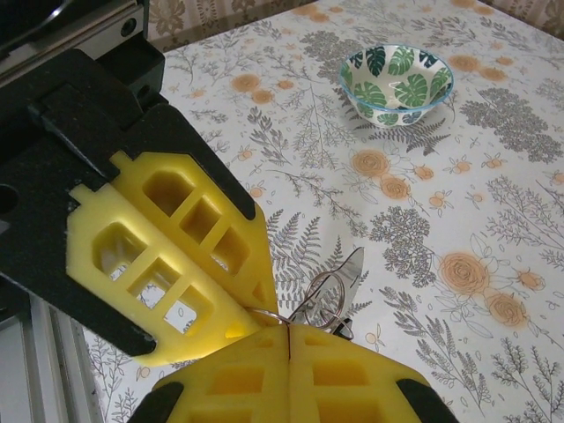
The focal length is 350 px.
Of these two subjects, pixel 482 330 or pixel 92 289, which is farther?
pixel 482 330

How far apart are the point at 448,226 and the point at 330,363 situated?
298mm

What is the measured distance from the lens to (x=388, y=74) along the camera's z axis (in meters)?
0.427

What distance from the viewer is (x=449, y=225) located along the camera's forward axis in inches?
12.97

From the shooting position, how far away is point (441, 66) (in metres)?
0.387

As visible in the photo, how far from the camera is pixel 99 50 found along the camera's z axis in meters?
0.097

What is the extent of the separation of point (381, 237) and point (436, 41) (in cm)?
36.1

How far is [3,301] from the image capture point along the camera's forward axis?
0.303 metres

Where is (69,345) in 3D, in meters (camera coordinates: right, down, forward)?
(-0.183, 0.114, 0.289)

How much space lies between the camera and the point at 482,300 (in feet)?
0.938

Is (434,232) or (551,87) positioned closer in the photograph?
(434,232)

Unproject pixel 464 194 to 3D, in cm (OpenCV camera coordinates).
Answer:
(18.4, -1.7, 34.9)

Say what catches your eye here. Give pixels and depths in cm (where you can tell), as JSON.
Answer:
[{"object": "patterned bowl", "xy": [397, 81], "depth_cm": 42.8}, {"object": "rings", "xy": [325, 295]}]

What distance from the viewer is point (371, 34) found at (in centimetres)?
53.0

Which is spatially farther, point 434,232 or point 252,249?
point 434,232

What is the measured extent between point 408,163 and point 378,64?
13.7cm

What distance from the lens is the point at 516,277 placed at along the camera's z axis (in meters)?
0.296

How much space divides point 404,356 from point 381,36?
0.466 meters
